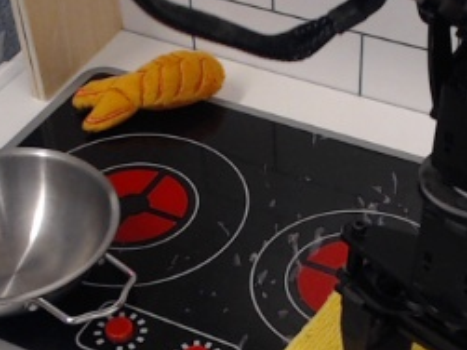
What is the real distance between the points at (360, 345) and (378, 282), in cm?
2.5
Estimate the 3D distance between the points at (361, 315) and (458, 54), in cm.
10.0
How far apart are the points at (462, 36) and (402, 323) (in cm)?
10.5
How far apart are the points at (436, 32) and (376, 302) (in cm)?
10.7
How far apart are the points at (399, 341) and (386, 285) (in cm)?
2.9
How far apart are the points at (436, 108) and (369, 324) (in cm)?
8.5
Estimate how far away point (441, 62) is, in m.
0.33
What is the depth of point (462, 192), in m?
0.34
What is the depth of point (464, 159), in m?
0.34
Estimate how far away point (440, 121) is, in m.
0.34
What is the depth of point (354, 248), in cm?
39.6
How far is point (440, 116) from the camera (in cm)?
33.5
